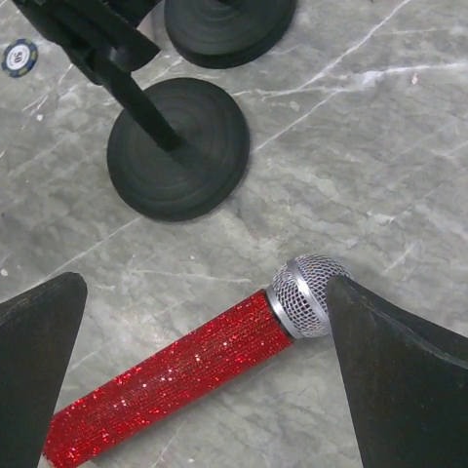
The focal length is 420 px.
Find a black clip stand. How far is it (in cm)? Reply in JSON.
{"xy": [223, 31], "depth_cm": 33.0}
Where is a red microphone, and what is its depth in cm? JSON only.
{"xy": [281, 316], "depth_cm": 24.7}
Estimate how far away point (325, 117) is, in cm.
30.8
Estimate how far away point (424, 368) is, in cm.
7.9
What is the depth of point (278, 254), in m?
0.298
